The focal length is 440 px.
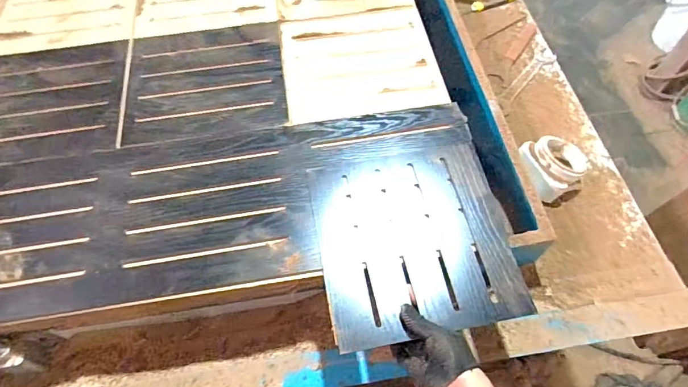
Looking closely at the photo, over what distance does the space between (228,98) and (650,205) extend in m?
1.714

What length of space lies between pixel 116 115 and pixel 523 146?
0.819m

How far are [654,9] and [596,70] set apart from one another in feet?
1.106

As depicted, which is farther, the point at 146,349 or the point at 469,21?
the point at 469,21

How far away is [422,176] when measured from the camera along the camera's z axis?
76.1 cm

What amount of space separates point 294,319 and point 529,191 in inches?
19.17

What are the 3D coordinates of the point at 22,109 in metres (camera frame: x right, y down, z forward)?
(-0.627, -0.164, 0.866)

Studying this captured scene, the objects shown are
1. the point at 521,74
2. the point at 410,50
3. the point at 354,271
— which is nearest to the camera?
the point at 354,271

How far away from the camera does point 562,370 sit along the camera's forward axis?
1.383 metres

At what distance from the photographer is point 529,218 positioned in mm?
805

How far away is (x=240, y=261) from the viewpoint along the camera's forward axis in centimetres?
70.7

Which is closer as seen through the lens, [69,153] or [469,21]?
[69,153]

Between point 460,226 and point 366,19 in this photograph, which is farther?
point 366,19

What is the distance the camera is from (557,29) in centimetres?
227.9

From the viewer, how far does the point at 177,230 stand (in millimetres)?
734

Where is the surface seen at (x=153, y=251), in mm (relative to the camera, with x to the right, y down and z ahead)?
(-308, 94, 716)

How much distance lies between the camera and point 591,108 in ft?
6.907

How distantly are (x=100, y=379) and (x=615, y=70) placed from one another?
2.341m

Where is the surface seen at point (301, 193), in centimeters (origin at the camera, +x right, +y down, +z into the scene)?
(-7.3, 0.0, 75.0)

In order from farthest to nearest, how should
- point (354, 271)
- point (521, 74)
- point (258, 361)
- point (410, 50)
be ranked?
point (521, 74) → point (410, 50) → point (258, 361) → point (354, 271)

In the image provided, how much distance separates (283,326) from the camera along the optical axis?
0.814 m

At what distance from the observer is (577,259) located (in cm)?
87.6

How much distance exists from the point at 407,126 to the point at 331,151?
0.482 ft
